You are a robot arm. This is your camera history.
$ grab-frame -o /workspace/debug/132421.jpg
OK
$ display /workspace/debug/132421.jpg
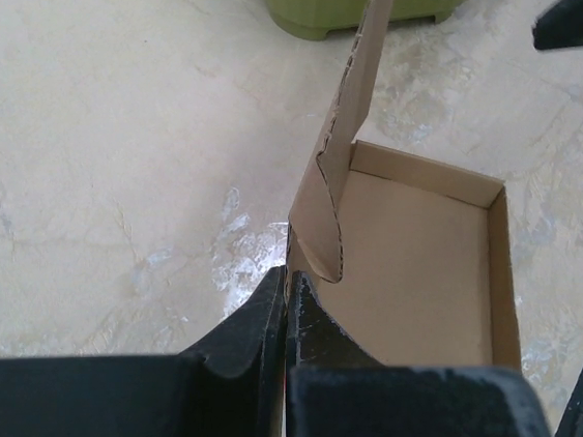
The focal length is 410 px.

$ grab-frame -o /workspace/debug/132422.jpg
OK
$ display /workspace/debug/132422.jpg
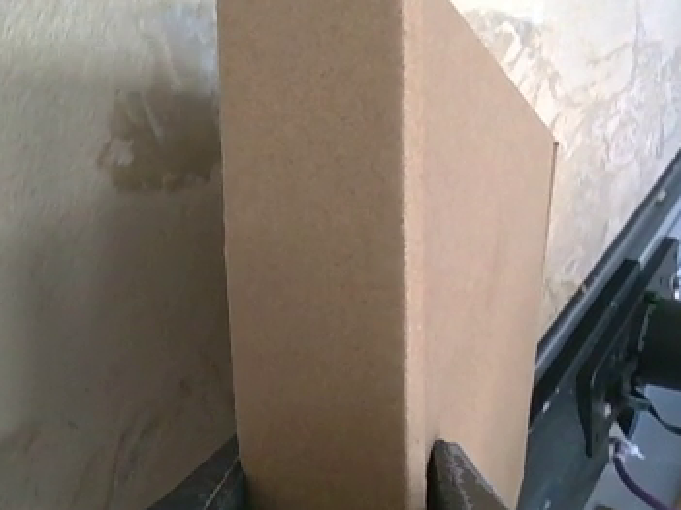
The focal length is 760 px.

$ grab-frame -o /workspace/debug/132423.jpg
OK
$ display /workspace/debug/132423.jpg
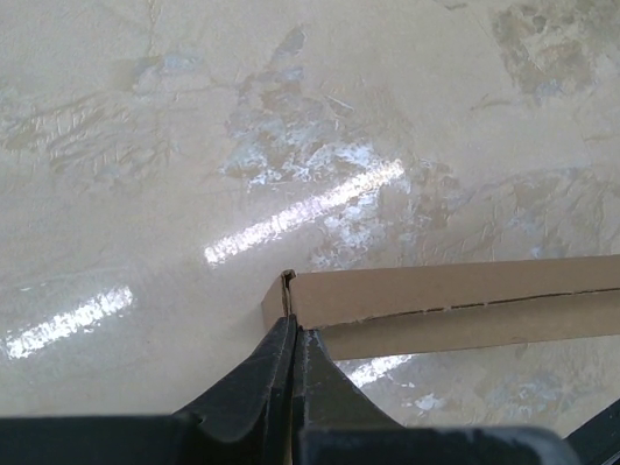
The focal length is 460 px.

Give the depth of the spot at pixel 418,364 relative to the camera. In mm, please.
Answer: approximately 293 mm
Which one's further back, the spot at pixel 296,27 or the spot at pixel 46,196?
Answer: the spot at pixel 296,27
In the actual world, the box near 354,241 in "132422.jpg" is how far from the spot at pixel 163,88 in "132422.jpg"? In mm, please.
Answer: approximately 82 mm
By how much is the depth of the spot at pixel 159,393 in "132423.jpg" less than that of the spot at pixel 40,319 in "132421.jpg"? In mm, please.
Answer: 62 mm
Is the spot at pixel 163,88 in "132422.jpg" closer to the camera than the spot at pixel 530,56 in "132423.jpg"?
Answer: yep
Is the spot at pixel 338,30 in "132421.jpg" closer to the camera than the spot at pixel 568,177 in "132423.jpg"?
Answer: nope
